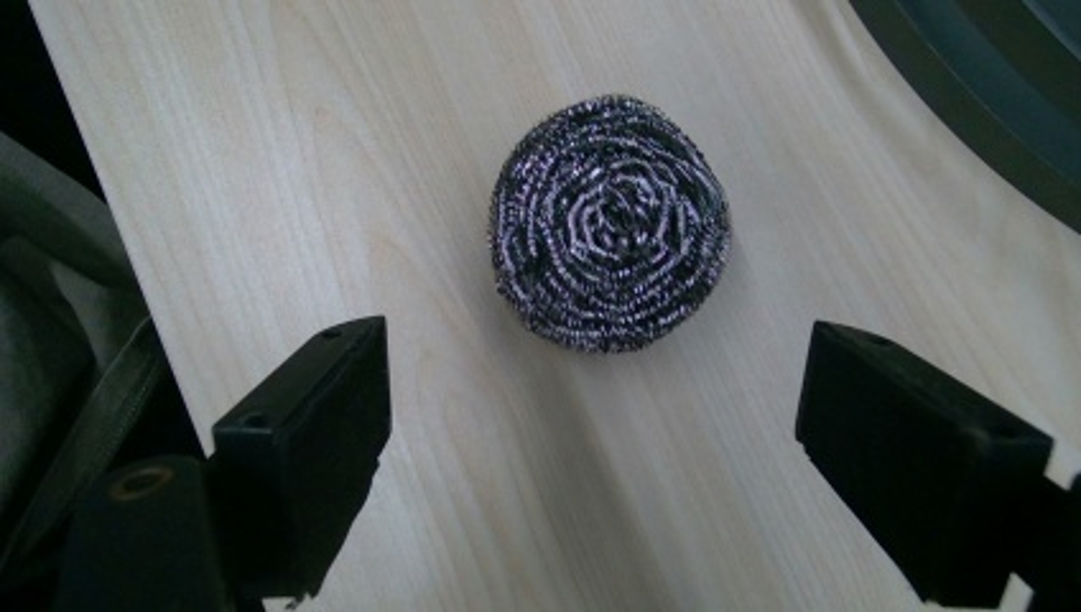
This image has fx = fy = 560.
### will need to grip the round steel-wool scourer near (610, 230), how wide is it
5.7cm.

